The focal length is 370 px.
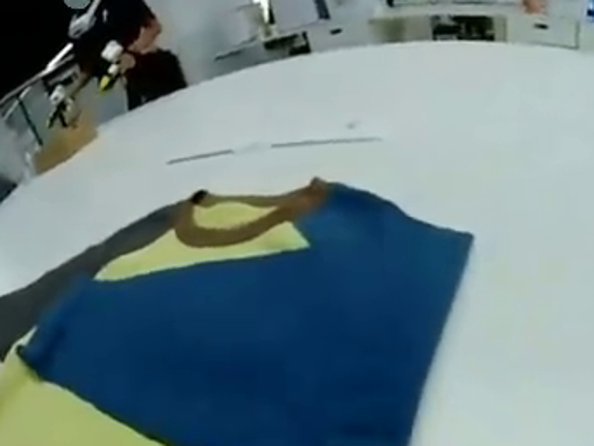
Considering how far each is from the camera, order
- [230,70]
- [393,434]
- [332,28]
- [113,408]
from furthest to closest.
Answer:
[230,70] > [332,28] > [113,408] > [393,434]

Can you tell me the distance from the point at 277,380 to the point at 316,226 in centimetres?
11.0

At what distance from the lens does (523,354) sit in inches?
4.91

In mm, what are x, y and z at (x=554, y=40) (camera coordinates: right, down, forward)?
(1301, -1135, 1502)

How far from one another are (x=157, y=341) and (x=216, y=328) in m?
0.041

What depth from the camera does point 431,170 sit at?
263 mm

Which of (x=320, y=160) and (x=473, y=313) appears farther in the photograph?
(x=320, y=160)

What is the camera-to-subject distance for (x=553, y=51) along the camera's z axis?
1.921 feet

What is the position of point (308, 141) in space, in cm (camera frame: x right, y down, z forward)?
(0.9, -8.5, 37.6)

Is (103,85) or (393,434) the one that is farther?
(103,85)

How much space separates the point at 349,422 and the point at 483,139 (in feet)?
0.877

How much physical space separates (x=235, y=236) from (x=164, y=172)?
254 mm

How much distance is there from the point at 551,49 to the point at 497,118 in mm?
522

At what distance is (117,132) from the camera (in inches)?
38.87

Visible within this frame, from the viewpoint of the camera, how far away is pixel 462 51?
2.076 feet

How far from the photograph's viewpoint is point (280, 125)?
44.7 cm

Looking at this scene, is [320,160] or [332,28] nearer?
[320,160]

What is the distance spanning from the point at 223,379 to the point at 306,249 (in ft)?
0.300

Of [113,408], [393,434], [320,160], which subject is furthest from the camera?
[320,160]

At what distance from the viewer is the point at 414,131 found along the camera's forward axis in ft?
1.094

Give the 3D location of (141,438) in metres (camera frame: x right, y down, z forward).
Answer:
(-0.083, 0.099, 0.149)

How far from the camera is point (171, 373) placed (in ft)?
0.559

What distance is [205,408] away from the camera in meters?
0.147
